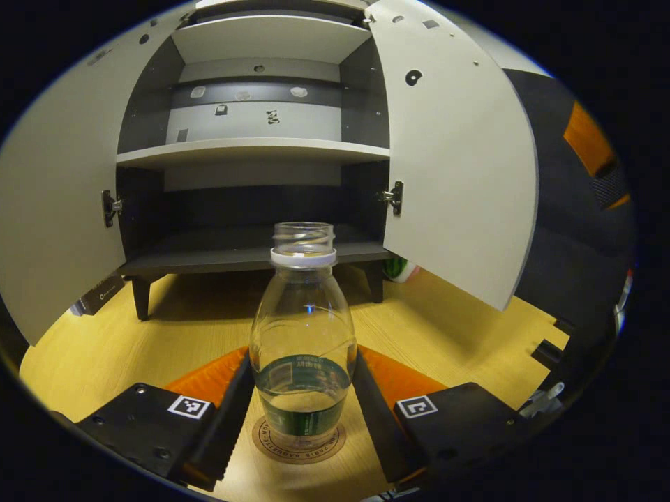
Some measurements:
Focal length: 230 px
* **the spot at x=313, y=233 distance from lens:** 10 centimeters
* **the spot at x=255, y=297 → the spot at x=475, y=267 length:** 40 centimeters
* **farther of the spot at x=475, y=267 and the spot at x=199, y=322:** The spot at x=199, y=322
